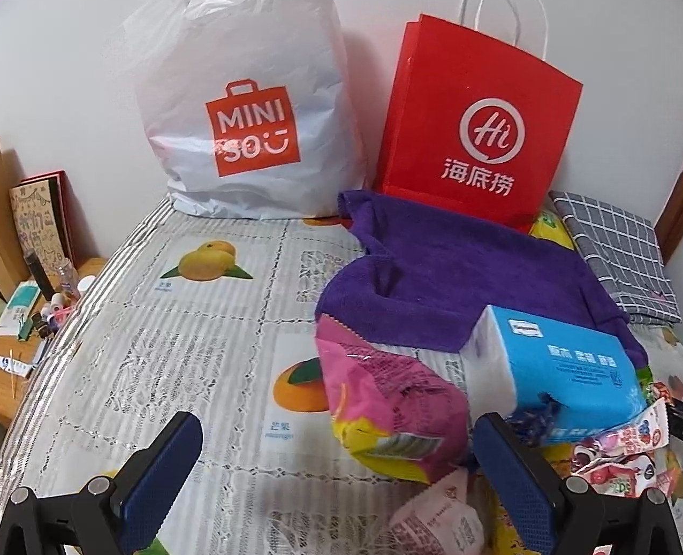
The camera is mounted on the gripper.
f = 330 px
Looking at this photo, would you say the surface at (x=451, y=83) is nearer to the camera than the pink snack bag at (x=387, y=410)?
no
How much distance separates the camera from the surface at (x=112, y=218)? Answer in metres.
0.515 metres
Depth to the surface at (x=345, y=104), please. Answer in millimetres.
313 millimetres
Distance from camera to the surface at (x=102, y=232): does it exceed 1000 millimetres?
no
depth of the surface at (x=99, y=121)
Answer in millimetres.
404 millimetres
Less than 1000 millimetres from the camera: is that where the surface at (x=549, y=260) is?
yes
